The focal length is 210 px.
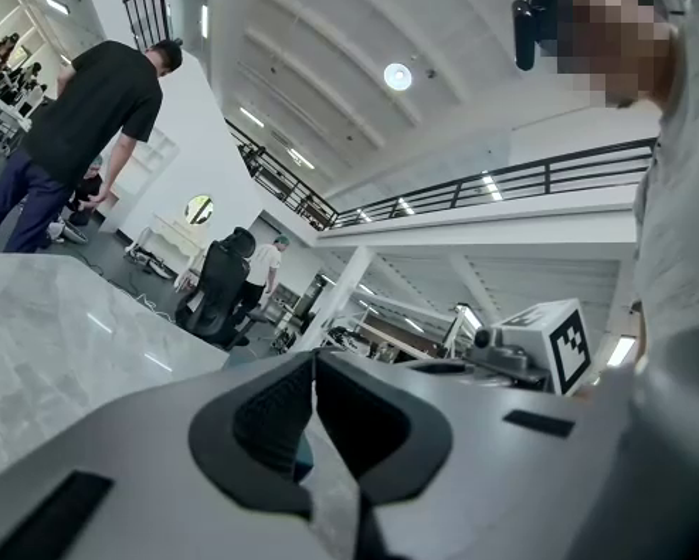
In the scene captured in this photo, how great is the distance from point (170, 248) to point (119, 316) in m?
3.410

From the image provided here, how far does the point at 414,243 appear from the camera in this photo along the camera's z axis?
9.577 ft

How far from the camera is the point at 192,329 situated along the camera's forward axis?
4.115 ft

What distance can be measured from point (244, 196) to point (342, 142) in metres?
4.275

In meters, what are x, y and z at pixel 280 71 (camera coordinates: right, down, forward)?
(-1.749, -5.819, 4.091)

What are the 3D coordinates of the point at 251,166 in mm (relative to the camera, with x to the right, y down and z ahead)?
(-2480, -2911, 4637)

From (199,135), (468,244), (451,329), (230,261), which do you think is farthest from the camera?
(199,135)

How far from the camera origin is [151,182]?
2354 millimetres

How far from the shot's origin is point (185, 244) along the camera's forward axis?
274.8 cm

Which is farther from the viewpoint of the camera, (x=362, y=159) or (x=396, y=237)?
(x=362, y=159)

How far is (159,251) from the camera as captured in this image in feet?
8.633

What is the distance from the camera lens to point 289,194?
5097mm

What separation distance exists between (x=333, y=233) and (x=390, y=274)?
1.587 meters

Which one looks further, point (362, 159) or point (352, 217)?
point (362, 159)

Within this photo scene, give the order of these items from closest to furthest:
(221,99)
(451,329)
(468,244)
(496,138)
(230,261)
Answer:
(230,261), (451,329), (468,244), (496,138), (221,99)

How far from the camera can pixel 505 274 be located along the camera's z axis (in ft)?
8.704

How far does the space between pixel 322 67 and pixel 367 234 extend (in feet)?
15.050

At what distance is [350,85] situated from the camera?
413.1cm

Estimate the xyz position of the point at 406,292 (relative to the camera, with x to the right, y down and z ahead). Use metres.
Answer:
(1.322, 0.309, 5.054)

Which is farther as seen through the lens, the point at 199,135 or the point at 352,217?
the point at 352,217

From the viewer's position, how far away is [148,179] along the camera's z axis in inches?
91.04

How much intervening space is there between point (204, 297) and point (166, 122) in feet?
11.725

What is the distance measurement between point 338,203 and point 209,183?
5.957 m
